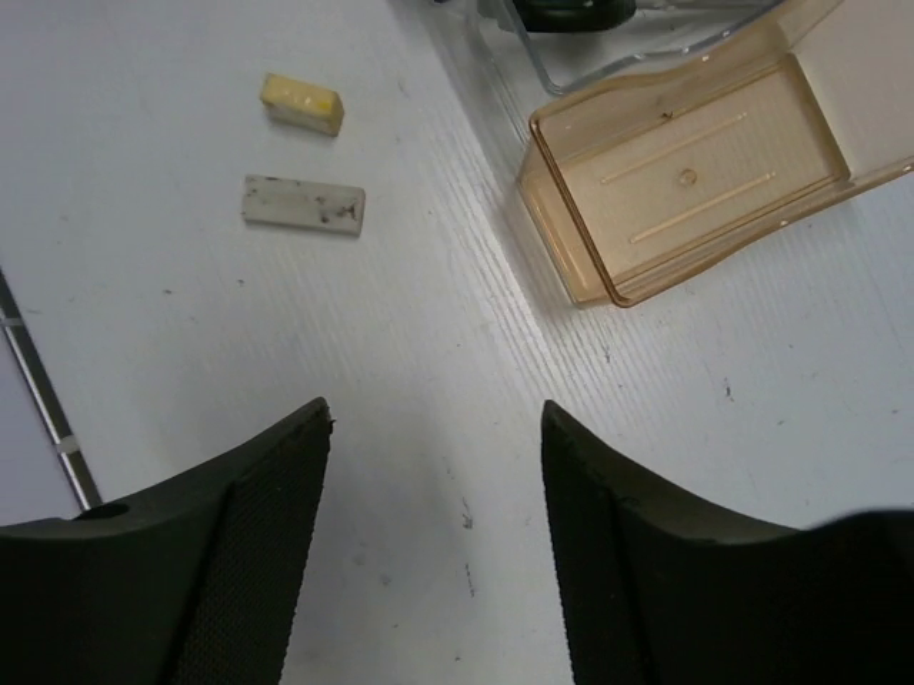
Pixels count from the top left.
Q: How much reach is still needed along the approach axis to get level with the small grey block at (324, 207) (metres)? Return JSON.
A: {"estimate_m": 0.129}
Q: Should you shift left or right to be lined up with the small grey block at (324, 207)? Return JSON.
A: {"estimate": "left"}
